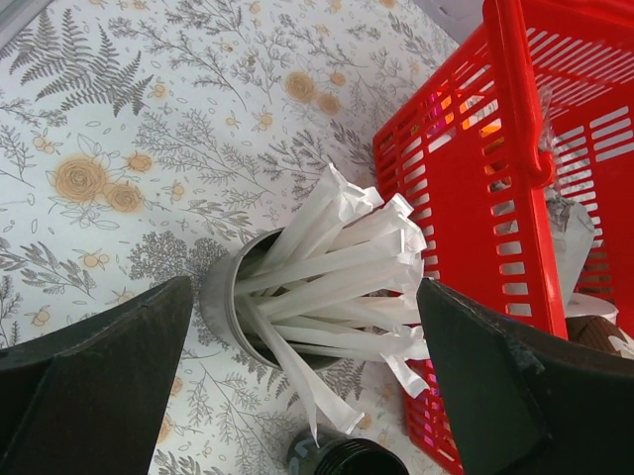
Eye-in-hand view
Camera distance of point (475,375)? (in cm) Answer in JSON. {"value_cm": 10.1}
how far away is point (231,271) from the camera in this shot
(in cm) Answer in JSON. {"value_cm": 26.2}
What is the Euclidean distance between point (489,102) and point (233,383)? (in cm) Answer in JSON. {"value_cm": 34.5}
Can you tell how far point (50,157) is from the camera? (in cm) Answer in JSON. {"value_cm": 35.7}
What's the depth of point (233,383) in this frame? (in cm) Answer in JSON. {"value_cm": 39.3}
